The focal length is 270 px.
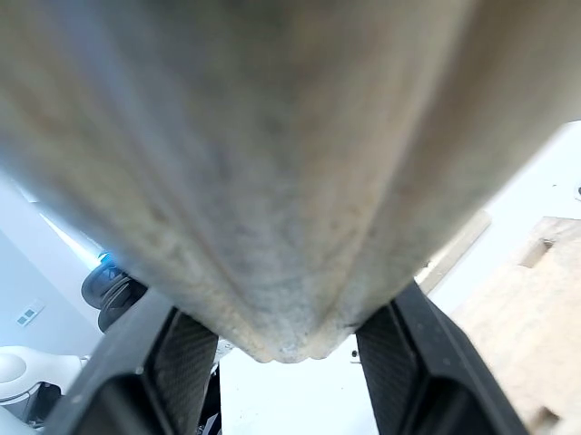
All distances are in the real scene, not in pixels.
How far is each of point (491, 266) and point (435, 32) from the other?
0.36 metres

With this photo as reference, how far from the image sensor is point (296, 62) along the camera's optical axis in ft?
0.11

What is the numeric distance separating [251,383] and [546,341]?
1.291 ft

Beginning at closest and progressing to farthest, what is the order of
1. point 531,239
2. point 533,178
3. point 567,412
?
point 567,412, point 531,239, point 533,178

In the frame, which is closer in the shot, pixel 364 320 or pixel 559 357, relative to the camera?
pixel 364 320

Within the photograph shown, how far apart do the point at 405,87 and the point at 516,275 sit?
1.009 feet

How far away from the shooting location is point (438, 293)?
1.102ft

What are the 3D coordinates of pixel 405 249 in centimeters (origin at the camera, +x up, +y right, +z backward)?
(-0.3, 2.4, -5.7)

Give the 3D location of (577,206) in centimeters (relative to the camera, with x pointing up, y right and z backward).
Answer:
(2.9, 30.9, -29.1)

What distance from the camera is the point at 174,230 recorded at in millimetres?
51

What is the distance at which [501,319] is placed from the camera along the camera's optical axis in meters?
0.24

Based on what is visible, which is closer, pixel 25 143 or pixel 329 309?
pixel 25 143

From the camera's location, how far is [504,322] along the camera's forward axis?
23.9cm

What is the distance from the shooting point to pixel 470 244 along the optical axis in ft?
1.16

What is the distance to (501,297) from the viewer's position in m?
0.26

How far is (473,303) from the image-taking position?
272mm

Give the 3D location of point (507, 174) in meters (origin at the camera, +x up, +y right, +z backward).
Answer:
(0.010, 0.036, -0.045)

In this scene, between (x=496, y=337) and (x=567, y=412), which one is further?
(x=496, y=337)

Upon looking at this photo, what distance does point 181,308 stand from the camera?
0.215 ft

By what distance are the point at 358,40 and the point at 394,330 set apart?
2.23 inches

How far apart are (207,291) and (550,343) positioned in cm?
26.4

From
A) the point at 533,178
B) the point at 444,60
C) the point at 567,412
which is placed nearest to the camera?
the point at 444,60

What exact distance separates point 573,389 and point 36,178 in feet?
0.93
